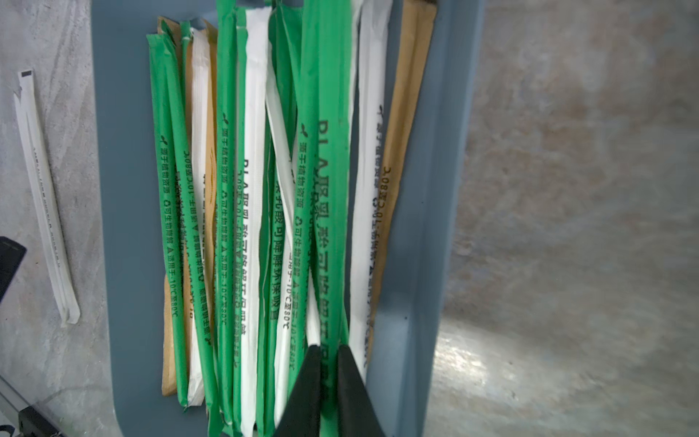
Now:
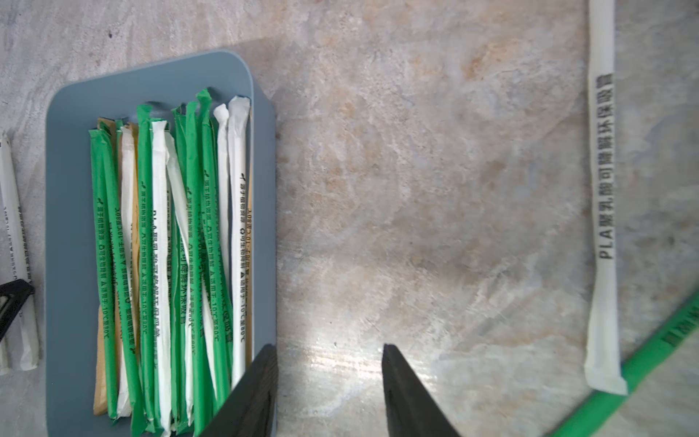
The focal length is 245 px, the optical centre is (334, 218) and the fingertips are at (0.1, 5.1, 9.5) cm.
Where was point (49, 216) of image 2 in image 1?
[102, 157]
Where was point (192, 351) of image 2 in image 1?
[290, 365]
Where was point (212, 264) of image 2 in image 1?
[325, 251]
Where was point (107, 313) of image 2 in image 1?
[175, 286]
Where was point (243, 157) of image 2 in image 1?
[383, 76]
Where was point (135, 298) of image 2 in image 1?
[209, 275]
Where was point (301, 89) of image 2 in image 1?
out of view
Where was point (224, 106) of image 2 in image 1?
out of view
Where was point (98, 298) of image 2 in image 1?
[164, 267]
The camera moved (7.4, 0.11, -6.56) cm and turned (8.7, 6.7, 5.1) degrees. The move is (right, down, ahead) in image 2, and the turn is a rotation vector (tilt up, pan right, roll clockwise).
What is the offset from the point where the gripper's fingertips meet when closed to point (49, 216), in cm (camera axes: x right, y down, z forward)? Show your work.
Match in image 1: (102, 157)
Lens distortion: small
Corrected for the turn = (102, 157) rotated by (-8.7, -6.7, -5.1) degrees = (43, 214)
Shift in x = 43 − 49 = -6 px, too small to triangulate
Estimated depth ≈ 19.2 cm
Right of the camera = (x − centre x) × depth / focal length = (49 − 334) × 19.2 / 245 = -22.3 cm
Down from the camera = (y − centre y) × depth / focal length = (216 − 218) × 19.2 / 245 = -0.2 cm
From the fingertips = (right, down, depth) − fingertips = (-22.3, -0.2, 19.2) − (0.1, 5.1, 9.5) = (-22.4, -5.3, 9.7) cm
Between the fingers? no
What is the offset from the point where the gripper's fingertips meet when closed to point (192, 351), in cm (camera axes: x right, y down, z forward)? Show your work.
Match in image 1: (290, 365)
Lens distortion: small
Corrected for the turn = (290, 365) rotated by (-8.7, -6.7, -5.1) degrees = (270, 432)
Shift in y = 432 − 351 = 81 px
Pixels from centre = 432 − 218 = 214 px
Depth = (focal length × move down − pixels from centre × move ahead) / shift = (245 × 0.11 − 214 × (-6.56)) / 81 = (26.95 − (-1403.84)) / 81 = 1430.79 / 81 = 17.7 cm
Right of the camera ≈ -10.2 cm
Down from the camera ≈ 9.0 cm
From the fingertips = (right, down, depth) − fingertips = (-10.2, 9.0, 17.7) − (0.1, 5.1, 9.5) = (-10.3, 3.9, 8.2) cm
Between the fingers? no
